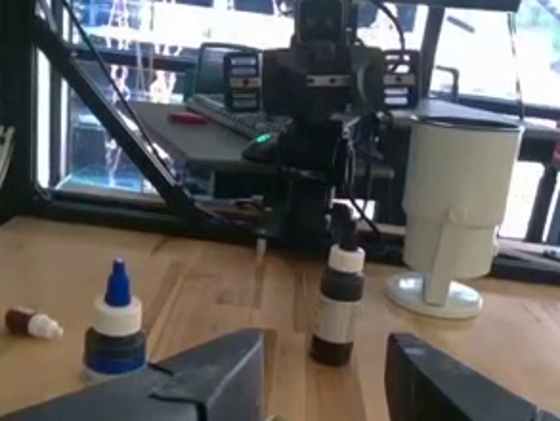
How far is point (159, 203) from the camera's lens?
0.810 meters

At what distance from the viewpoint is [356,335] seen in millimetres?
564

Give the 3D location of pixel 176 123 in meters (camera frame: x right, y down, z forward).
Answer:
(-0.186, -0.156, 1.130)

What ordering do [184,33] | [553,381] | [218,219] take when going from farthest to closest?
[184,33], [218,219], [553,381]

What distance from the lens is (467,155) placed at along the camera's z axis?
0.584 m

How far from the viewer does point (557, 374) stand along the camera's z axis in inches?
21.36

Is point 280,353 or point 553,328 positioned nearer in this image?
point 280,353

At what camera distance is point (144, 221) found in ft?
2.526

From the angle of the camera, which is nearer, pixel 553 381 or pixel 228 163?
pixel 553 381

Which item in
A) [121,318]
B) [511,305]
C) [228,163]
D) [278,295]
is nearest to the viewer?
[121,318]

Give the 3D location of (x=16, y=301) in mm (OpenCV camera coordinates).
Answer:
(-234, 81, 542)

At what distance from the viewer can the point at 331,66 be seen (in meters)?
0.580

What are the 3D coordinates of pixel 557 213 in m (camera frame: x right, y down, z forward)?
(1.444, 0.018, 3.242)

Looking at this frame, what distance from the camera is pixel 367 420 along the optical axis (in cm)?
43.4

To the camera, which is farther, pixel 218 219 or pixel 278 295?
pixel 218 219

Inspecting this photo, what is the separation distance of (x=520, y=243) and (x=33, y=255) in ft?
2.132

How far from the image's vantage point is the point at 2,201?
2.454 feet

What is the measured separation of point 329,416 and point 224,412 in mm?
381

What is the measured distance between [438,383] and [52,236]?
690 mm

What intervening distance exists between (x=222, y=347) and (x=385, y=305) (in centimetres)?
56.4

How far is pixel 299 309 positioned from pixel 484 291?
0.814 feet

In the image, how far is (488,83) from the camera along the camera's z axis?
343.9 cm

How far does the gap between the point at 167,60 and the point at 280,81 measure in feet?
9.634
